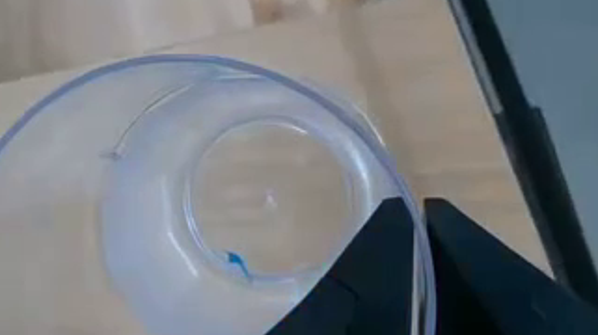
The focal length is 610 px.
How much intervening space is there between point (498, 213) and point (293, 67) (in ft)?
0.353

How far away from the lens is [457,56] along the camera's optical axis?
26.2 cm

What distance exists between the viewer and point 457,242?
85mm

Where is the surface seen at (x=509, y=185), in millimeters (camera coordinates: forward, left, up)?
(244, -87, -7)

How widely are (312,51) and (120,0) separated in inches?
9.19

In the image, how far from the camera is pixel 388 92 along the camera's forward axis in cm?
25.9

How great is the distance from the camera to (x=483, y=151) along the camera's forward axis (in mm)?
249

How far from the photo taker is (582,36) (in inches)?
49.99

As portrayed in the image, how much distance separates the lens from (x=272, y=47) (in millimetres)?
270

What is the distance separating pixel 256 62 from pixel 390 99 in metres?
0.062

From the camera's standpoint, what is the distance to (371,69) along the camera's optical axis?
0.263 metres

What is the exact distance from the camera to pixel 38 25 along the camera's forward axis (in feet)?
1.448

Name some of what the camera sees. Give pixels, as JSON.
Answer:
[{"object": "clear glass cup", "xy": [190, 218]}]

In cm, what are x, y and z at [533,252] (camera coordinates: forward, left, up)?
(23.5, -9.4, -3.4)

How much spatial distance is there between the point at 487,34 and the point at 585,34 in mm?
1210

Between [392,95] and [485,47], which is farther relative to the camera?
[392,95]
